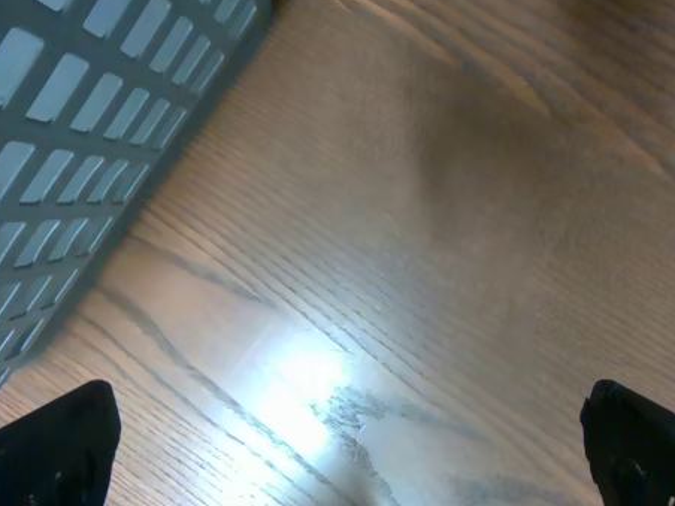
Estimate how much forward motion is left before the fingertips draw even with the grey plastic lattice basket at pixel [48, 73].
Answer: 0.099 m
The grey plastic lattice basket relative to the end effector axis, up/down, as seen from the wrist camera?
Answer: Up by 0.051 m
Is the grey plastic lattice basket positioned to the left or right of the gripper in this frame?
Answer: Left
